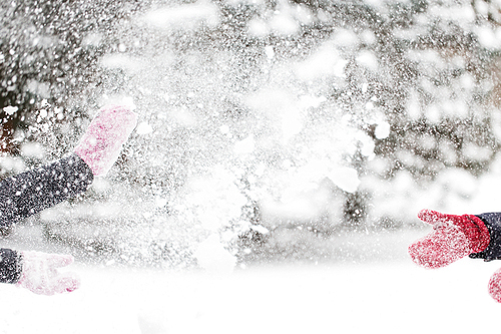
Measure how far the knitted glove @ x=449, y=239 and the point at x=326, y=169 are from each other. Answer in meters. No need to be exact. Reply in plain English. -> Looks like 0.36 metres.
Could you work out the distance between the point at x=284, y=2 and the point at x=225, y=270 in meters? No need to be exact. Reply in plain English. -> About 0.61 metres apart.
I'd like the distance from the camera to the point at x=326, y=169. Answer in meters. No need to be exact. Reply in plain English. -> The point at x=326, y=169 sits about 0.96 metres away.
